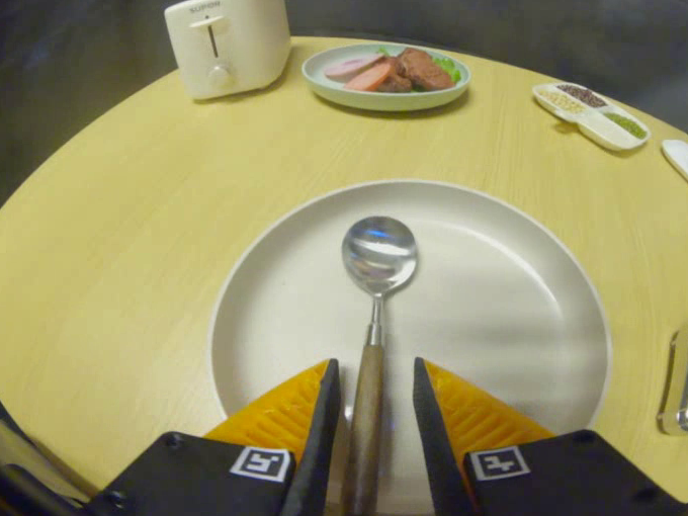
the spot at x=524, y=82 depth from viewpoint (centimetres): 39.2
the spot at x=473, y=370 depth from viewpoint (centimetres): 16.9
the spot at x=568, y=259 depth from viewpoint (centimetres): 17.5
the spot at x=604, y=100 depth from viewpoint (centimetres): 34.3
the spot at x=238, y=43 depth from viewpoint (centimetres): 30.0
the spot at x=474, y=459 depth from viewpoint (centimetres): 6.5
